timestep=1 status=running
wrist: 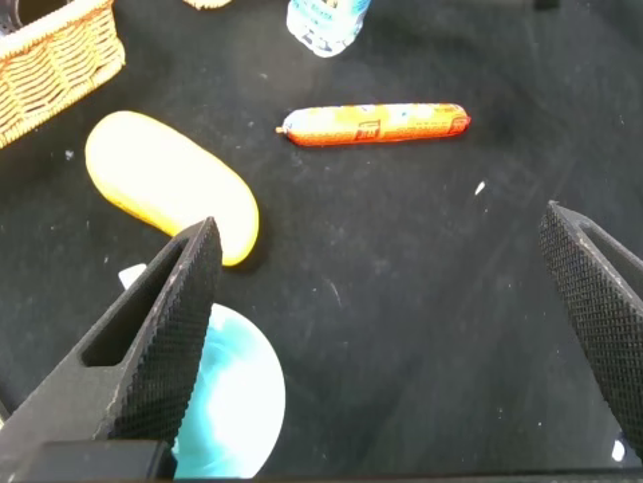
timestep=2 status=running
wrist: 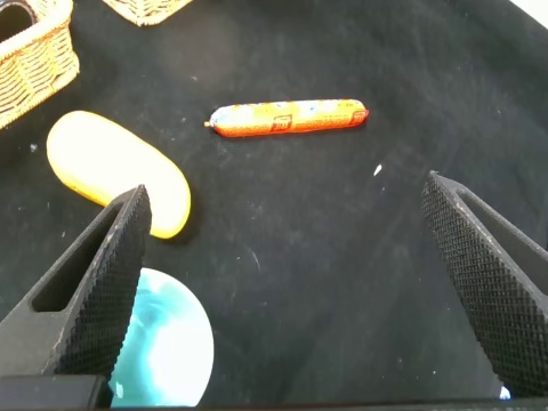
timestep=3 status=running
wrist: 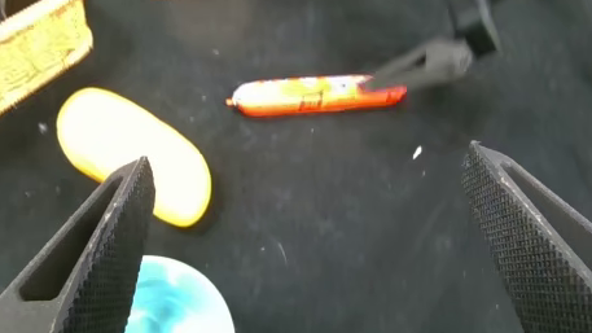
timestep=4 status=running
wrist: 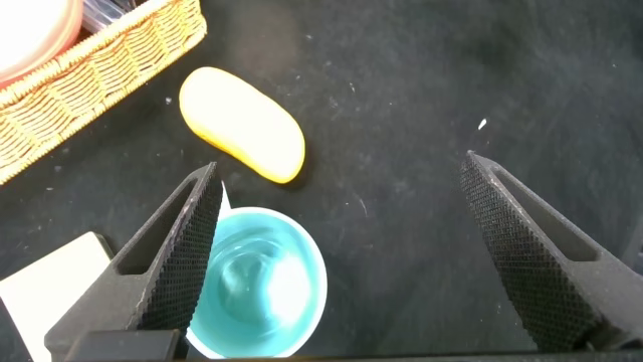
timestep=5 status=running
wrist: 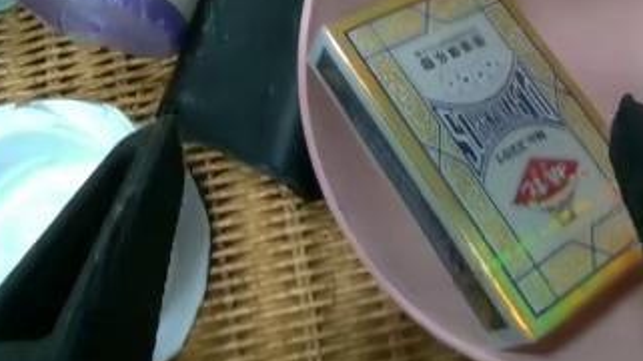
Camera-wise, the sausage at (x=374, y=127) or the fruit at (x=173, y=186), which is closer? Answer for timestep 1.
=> fruit
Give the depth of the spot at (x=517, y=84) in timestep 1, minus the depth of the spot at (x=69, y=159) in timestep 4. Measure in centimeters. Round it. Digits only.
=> 18
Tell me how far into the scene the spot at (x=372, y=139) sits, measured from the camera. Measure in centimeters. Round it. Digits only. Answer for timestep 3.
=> 39
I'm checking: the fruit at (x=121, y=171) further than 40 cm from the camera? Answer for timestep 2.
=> No
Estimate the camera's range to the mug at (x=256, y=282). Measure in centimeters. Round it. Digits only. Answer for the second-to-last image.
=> 25
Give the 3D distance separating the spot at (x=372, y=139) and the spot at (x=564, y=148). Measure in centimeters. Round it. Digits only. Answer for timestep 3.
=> 23
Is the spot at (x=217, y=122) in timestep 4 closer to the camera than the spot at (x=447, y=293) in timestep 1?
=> Yes
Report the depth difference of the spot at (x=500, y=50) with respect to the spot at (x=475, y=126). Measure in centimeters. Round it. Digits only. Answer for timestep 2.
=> 9
